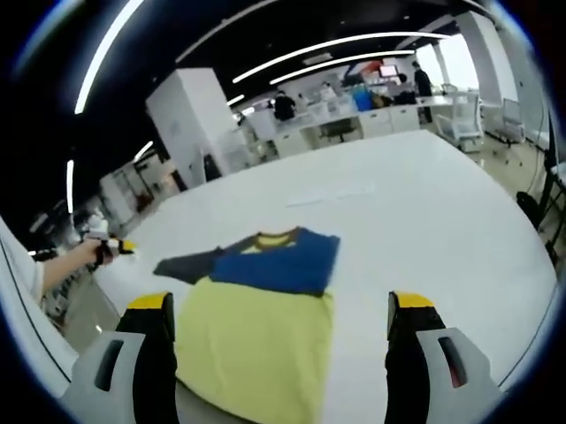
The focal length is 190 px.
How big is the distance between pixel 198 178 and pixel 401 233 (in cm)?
169.9

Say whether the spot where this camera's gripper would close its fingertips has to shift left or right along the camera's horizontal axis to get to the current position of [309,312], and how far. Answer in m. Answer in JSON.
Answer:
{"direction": "right", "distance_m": 0.038}

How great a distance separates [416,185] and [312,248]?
1.188ft

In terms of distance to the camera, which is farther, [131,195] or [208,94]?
[131,195]

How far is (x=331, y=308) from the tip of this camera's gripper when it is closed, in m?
0.186

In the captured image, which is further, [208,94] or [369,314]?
[208,94]

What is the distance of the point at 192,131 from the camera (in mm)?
2630

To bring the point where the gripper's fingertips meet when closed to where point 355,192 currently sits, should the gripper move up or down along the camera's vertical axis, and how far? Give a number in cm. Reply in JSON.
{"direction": "up", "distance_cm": 11.8}

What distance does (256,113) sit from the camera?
233.5 centimetres

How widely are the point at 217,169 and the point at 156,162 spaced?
18.668 feet

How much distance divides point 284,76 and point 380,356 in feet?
26.691

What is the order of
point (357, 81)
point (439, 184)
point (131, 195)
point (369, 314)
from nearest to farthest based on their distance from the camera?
point (369, 314)
point (439, 184)
point (357, 81)
point (131, 195)

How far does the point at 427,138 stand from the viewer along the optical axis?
667mm

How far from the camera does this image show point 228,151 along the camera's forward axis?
9.959ft

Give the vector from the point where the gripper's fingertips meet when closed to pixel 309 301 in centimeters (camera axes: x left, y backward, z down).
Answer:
(-3.9, -17.0, 9.9)

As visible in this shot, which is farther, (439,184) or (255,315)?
(439,184)

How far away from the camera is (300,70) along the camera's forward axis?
18.727 feet

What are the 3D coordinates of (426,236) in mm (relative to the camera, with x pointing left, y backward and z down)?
(-298, -294, 48)

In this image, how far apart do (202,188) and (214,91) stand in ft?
8.494

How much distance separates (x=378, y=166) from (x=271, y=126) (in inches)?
83.46

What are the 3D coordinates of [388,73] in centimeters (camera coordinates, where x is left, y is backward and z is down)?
(-281.0, -323.3, -359.3)

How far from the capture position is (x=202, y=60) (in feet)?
7.756

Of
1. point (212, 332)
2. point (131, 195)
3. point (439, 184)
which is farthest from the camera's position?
point (131, 195)

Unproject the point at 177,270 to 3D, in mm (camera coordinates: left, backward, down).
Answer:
(338, -535, 192)

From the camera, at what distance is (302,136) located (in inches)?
91.16

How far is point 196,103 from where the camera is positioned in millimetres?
2455

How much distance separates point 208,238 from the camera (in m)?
0.645
